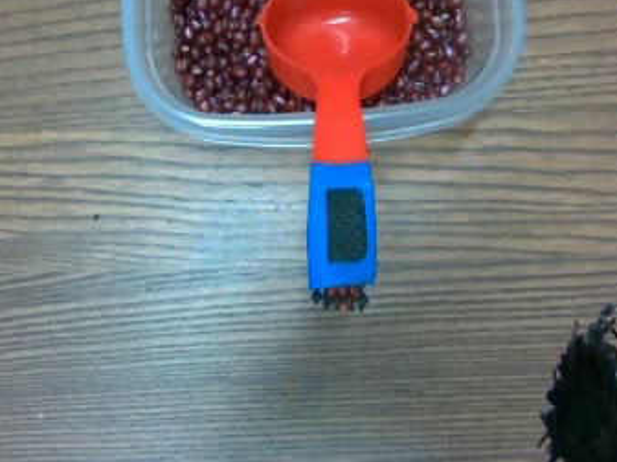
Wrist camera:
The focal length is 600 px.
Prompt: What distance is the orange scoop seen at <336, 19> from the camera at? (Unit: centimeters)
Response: 28.4 cm

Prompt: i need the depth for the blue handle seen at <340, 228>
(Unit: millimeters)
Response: 199 mm

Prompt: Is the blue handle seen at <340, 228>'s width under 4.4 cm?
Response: yes

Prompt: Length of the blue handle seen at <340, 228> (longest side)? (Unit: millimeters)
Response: 42 mm

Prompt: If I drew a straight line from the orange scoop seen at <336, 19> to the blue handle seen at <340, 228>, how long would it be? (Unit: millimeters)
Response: 122 mm

